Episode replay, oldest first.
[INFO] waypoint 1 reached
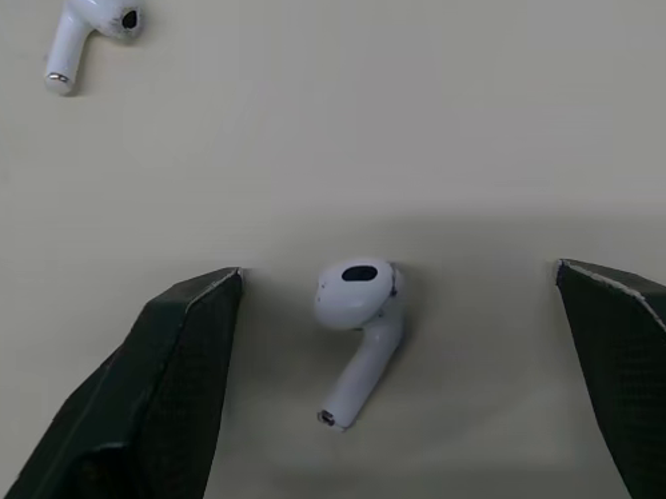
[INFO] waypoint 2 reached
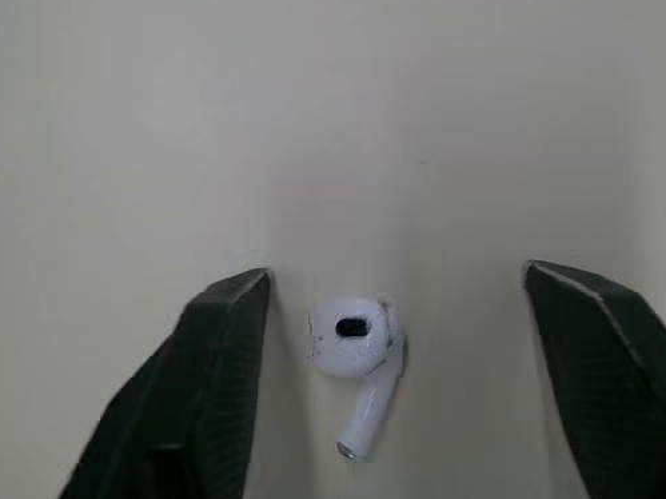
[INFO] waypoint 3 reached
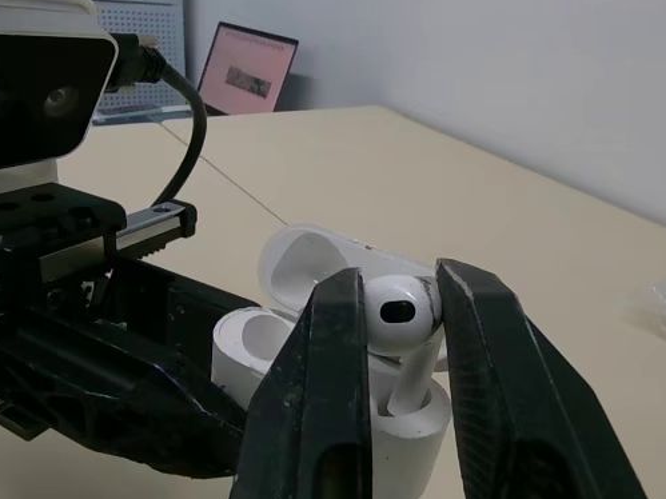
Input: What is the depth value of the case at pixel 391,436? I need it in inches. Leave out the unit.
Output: 3.8
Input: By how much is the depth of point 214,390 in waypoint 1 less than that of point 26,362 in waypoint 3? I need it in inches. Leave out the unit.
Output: 1.2
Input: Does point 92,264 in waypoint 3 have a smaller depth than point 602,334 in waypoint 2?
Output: No
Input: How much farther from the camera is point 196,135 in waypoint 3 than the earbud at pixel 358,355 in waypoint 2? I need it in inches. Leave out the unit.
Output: 4.5
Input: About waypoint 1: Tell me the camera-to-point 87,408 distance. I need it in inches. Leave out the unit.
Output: 2.5
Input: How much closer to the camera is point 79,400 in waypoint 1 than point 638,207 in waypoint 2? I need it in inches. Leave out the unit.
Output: 1.4
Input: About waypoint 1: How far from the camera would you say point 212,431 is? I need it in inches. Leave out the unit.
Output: 3.3
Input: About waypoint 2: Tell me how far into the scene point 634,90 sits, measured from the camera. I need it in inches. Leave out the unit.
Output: 3.9
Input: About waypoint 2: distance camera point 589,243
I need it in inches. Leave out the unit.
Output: 4.0
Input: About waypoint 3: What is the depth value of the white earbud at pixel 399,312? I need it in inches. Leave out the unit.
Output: 3.6
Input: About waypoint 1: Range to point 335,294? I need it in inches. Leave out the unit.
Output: 3.6
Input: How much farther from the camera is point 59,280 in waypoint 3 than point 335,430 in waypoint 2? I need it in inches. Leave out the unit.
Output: 1.2
